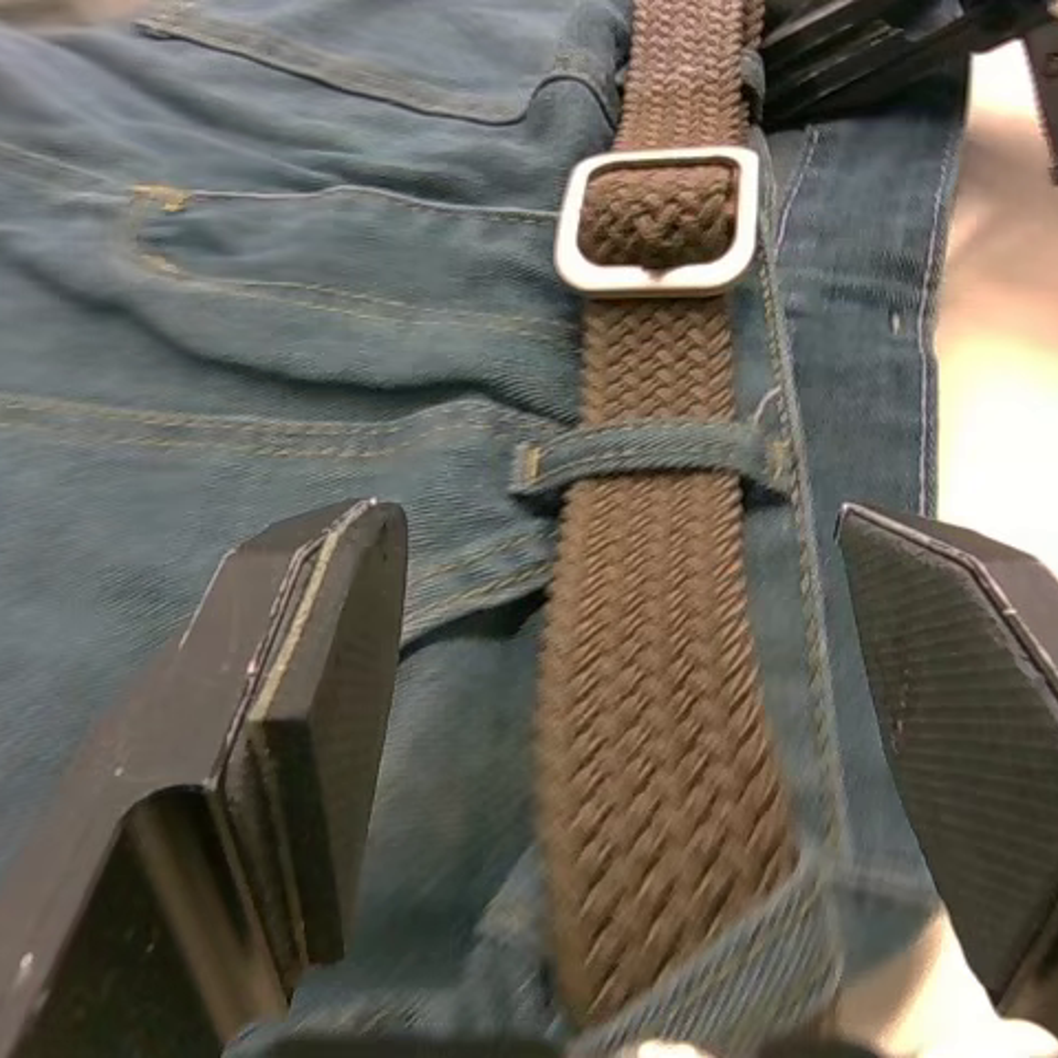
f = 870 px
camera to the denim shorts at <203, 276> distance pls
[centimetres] 23.5 cm
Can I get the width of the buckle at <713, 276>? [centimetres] 4.5 cm
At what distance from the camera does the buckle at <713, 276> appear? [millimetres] 192 mm
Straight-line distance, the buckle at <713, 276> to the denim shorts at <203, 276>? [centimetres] 13.9 cm
